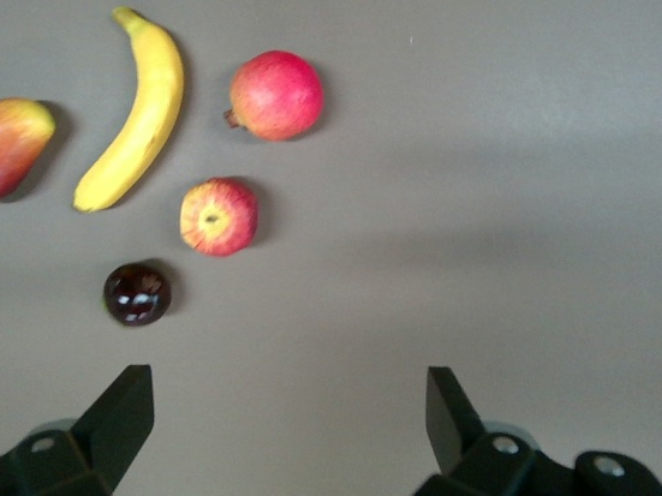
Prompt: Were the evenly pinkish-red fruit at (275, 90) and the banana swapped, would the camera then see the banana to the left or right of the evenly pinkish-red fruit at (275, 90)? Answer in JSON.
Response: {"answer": "right"}

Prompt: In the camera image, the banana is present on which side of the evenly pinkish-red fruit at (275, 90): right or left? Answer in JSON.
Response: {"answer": "left"}

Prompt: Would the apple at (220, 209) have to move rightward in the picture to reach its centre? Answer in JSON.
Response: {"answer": "yes"}

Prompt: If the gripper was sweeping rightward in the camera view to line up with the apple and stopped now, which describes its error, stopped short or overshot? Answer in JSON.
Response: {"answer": "overshot"}

